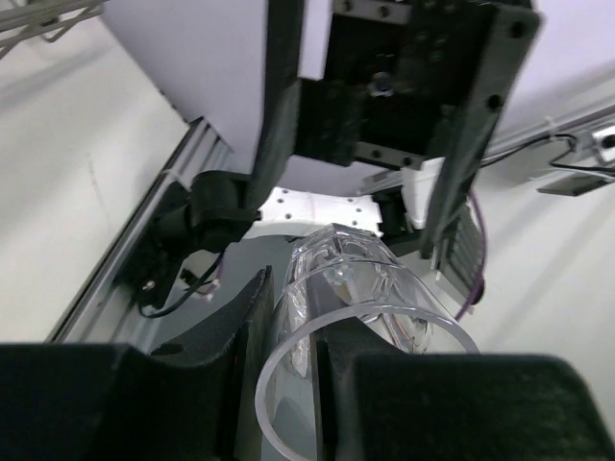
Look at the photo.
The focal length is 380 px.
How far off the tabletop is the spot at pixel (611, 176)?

Its height is 555 millimeters.

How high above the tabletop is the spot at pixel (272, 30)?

It's 324 millimeters up.

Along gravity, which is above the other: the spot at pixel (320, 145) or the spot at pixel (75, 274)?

The spot at pixel (320, 145) is higher.

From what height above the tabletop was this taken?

It's 381 millimeters up.

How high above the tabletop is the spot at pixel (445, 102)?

It's 387 millimeters up.

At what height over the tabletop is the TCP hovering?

The drop is 310 millimeters.

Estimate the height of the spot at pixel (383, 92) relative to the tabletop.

Its height is 358 millimeters.

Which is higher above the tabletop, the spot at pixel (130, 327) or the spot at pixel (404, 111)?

The spot at pixel (404, 111) is higher.

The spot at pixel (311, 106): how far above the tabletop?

It's 318 millimeters up.

